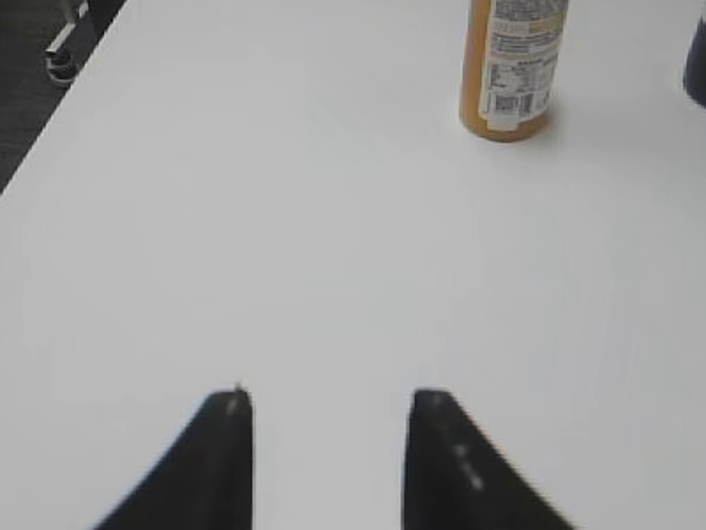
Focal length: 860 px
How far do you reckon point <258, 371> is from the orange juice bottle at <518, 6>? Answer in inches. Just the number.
9.0
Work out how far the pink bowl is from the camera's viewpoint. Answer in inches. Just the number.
not found
